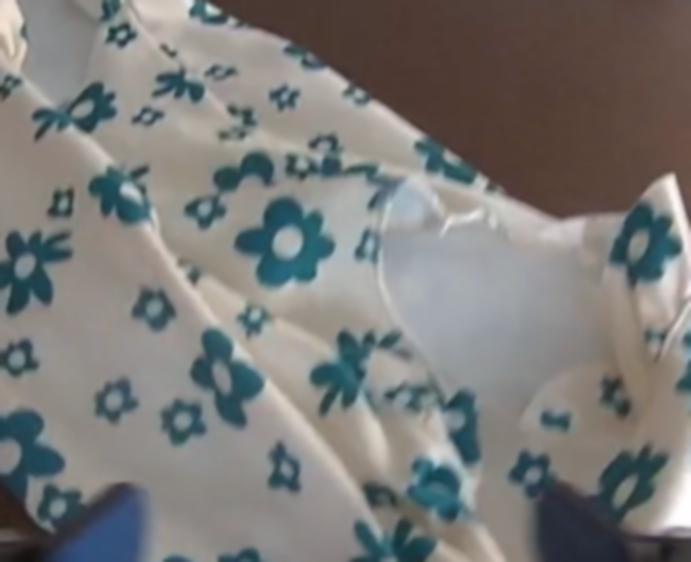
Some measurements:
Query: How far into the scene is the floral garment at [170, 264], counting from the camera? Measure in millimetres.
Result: approximately 248 millimetres
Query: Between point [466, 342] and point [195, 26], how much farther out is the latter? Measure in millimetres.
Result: approximately 98 millimetres
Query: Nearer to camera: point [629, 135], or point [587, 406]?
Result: point [587, 406]
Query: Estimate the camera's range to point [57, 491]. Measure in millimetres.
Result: approximately 215 millimetres
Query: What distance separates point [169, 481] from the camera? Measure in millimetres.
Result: approximately 219 millimetres
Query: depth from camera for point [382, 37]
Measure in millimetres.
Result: approximately 398 millimetres
